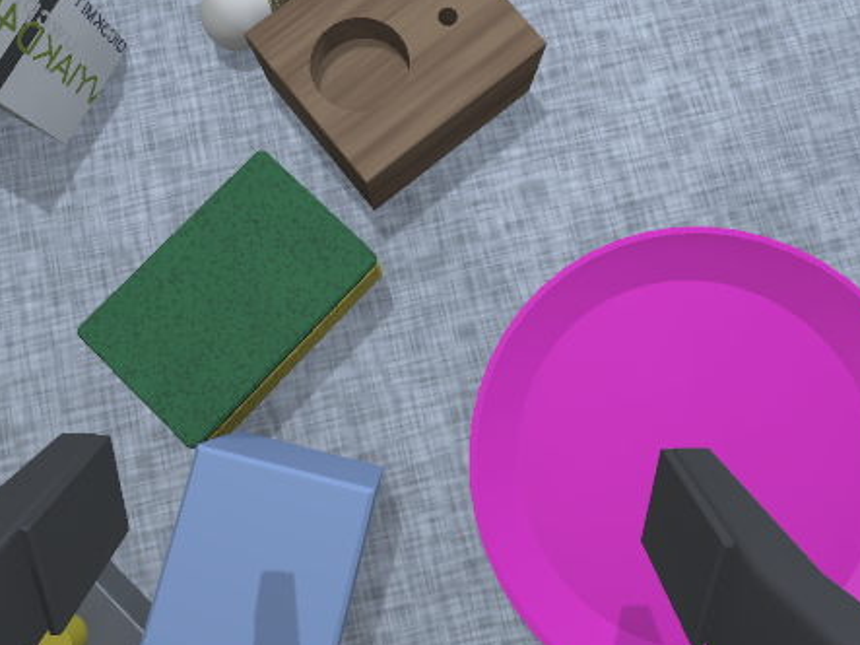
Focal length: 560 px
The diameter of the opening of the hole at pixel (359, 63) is 3.5 cm.
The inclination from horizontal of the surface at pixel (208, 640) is 0°.
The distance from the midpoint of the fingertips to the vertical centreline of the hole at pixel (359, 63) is 12.7 cm.
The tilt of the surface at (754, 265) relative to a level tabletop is 29°.
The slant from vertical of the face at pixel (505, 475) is 63°.
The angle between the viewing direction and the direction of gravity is 5°.
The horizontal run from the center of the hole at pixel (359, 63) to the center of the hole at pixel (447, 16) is 3.6 cm.
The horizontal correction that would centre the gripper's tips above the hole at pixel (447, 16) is 14.4 cm.
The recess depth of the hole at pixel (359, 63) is 1.3 cm.
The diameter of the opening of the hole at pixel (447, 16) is 0.7 cm.
